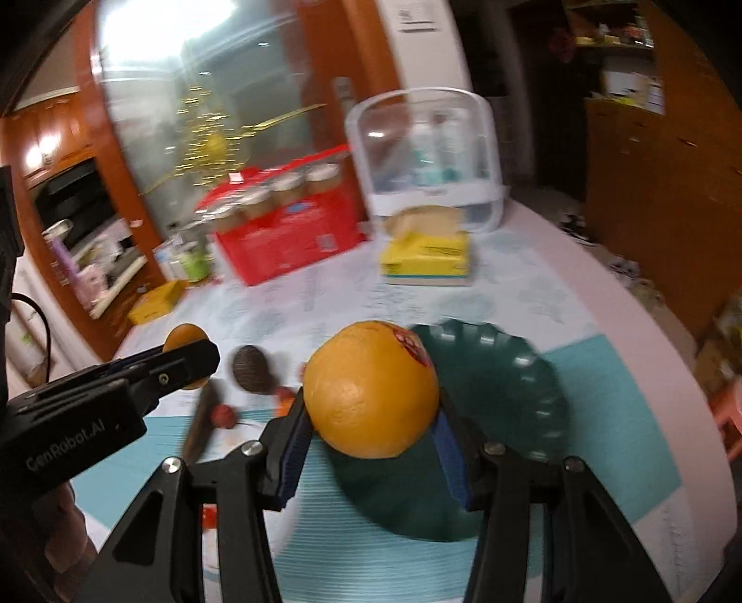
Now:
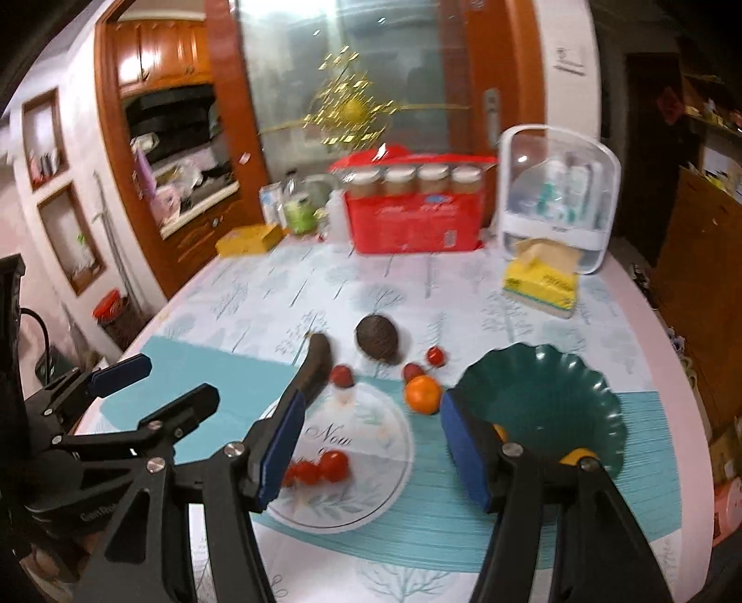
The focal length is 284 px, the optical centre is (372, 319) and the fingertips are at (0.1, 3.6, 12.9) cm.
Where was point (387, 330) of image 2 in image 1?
[253, 359]
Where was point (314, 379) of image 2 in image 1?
[203, 425]
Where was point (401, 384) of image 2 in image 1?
[280, 410]
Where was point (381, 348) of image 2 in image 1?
[252, 379]
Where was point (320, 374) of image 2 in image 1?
[207, 419]
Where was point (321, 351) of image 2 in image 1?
[207, 396]
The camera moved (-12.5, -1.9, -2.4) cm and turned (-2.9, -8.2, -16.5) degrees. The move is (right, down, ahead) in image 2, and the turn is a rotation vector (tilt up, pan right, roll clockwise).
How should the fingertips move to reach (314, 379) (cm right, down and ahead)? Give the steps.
In image 1: (203, 425)
Lens distortion: too large to triangulate
Depth ≈ 35.5 cm
Right of the camera ≈ -7.5 cm
Down from the camera ≈ 7.8 cm
From the fingertips = (right, down, depth) − fingertips = (-7.5, 7.8, 35.5) − (0.1, 3.6, 12.9) = (-7.6, 4.2, 22.6) cm
If I closed now, would that point be between the fingertips? no
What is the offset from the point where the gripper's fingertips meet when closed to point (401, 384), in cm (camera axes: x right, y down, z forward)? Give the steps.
In image 1: (280, 410)
Lens distortion: too large to triangulate
Depth ≈ 36.3 cm
Right of the camera ≈ 3.8 cm
Down from the camera ≈ 8.5 cm
From the fingertips = (right, down, depth) − fingertips = (3.8, 8.5, 36.3) − (0.1, 3.6, 12.9) = (3.7, 4.9, 23.4) cm
If I closed now, would that point be between the fingertips? no
